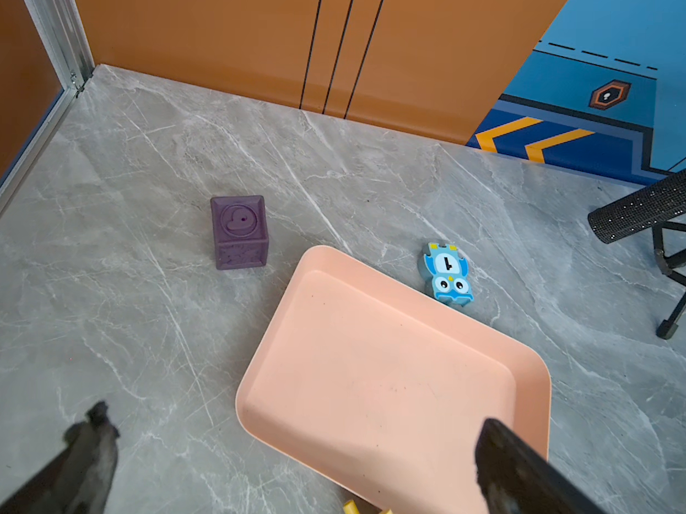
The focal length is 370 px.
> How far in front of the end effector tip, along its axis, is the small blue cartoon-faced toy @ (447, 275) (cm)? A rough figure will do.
Close to 29 cm.
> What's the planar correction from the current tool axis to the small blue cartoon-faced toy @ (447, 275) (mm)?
You'd move 169 mm to the right and 147 mm down.
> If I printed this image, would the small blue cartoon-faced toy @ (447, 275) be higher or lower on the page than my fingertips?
In the image, the small blue cartoon-faced toy @ (447, 275) appears higher than the fingertips.
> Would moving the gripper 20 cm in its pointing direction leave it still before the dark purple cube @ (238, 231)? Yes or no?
Yes.
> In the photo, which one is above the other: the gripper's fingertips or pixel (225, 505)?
In the photo, the gripper's fingertips are above pixel (225, 505).
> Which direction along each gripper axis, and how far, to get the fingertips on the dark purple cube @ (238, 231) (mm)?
The hand-frame displacement from the fingertips to the dark purple cube @ (238, 231) is 63 mm to the left, 82 mm down and 270 mm forward.
